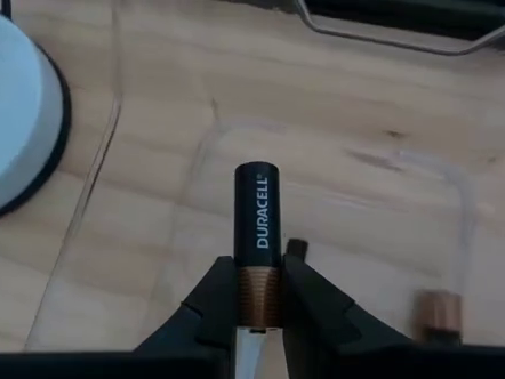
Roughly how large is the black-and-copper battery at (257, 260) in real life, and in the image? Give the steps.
Physical size ≈ 4.7 cm
Opposite edges: (257, 162), (257, 330)
Size in the image = 330 - 162 = 168 px
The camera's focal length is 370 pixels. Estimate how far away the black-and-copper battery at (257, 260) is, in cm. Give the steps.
Distance from the camera = focal length × physical size / size in the image = 370 × 4.7 / 168 = 10.4 cm
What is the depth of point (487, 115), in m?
0.192
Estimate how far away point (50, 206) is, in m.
0.210
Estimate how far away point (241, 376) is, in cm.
17.9
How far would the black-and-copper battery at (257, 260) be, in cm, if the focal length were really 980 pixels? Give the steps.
Distance from the camera = focal length × physical size / size in the image = 980 × 4.7 / 168 = 27.4 cm
